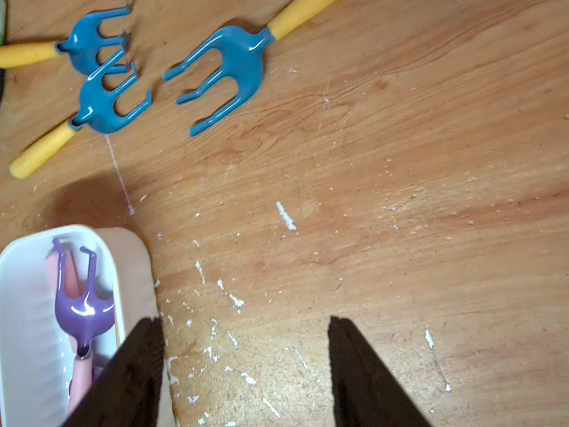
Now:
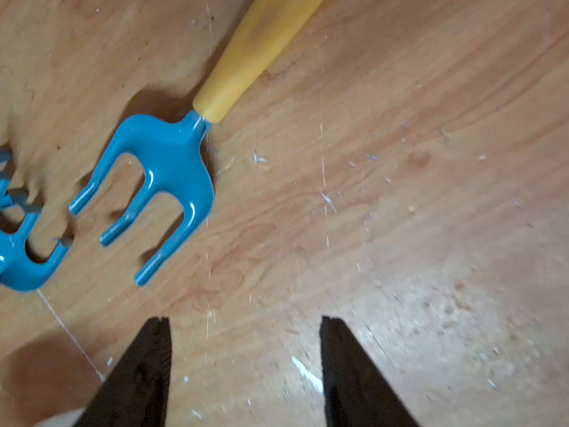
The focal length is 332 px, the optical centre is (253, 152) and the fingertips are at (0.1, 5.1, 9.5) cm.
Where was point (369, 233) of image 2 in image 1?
[345, 123]
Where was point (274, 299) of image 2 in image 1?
[277, 160]
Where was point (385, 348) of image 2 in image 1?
[338, 197]
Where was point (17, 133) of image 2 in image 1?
[139, 29]
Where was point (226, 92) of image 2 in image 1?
[289, 21]
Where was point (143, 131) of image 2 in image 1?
[230, 37]
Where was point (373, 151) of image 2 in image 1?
[358, 76]
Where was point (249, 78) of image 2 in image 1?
[306, 15]
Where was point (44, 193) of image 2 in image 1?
[142, 70]
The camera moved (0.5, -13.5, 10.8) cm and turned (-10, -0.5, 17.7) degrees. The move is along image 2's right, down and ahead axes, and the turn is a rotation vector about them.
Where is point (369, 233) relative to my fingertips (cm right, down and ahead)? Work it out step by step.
Same point in image 1: (345, 123)
Lens distortion: small
Without the rotation = (345, 123) rotated by (10, 0.5, -17.7) degrees = (329, 35)
Disparity in y = 35 − 233 = -198 px
Pixels from centre = 35 − 152 = -117 px
Depth = (focal length × move down − pixels from centre × move ahead) / disparity = (332 × (-13.5) − (-117) × 10.8) / (-198) = (-4482 − (-1263.6)) / (-198) = -3218.4 / (-198) = 16.3 cm
Right of the camera ≈ 5.7 cm
Down from the camera ≈ 3.7 cm
From the fingertips = (right, down, depth) − fingertips = (5.7, 3.7, 16.3) − (0.1, 5.1, 9.5) = (5.6, -1.4, 6.8) cm
Between the fingers? no
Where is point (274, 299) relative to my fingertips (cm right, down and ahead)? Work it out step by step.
Same point in image 1: (277, 160)
Lens distortion: small
Without the rotation = (277, 160) rotated by (10, 0.5, -17.7) degrees = (273, 94)
Disparity in y = 94 − 299 = -205 px
Pixels from centre = 94 − 152 = -58 px
Depth = (focal length × move down − pixels from centre × move ahead) / disparity = (332 × (-13.5) − (-58) × 10.8) / (-205) = (-4482 − (-626.4)) / (-205) = -3855.6 / (-205) = 18.8 cm
Right of the camera ≈ 1.2 cm
Down from the camera ≈ 7.8 cm
From the fingertips = (right, down, depth) − fingertips = (1.2, 7.8, 18.8) − (0.1, 5.1, 9.5) = (1.1, 2.7, 9.3) cm
Between the fingers? no
